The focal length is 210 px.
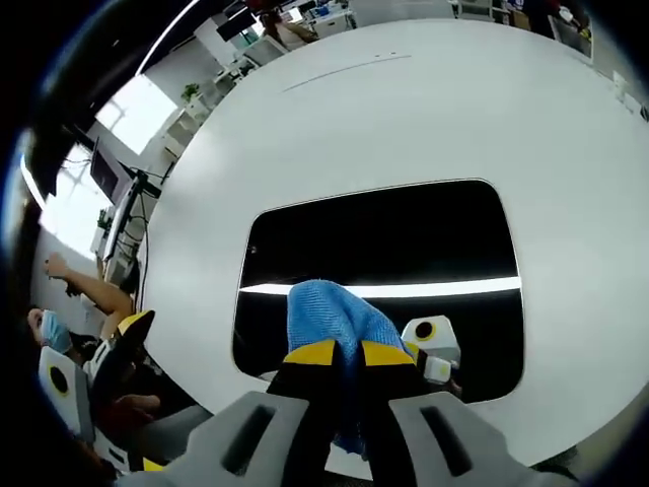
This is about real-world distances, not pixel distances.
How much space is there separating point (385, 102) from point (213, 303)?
1.030ft

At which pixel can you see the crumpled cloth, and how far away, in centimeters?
[327, 323], 10.6 centimeters

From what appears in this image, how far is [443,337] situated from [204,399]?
0.248m

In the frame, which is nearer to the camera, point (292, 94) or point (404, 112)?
point (404, 112)

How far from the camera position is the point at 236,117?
0.408 metres

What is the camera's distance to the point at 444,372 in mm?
97

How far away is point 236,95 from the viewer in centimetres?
55.2

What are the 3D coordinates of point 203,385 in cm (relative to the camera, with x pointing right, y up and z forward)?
(-14.7, -15.6, 16.7)

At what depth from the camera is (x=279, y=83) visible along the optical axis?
0.406 meters

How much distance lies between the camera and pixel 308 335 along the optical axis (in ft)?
0.358

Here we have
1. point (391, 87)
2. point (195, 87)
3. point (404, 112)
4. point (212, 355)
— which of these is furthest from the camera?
point (195, 87)

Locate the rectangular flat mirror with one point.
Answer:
(406,238)

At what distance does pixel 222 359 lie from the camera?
168 mm

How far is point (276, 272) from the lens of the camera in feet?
0.578

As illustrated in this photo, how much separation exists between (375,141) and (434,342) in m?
0.187

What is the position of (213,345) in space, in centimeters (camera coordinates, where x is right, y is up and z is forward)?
(-12.6, -10.4, 17.9)

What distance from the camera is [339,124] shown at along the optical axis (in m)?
0.232

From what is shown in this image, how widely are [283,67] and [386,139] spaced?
0.603 m

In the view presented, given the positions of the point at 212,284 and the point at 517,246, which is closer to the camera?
the point at 517,246
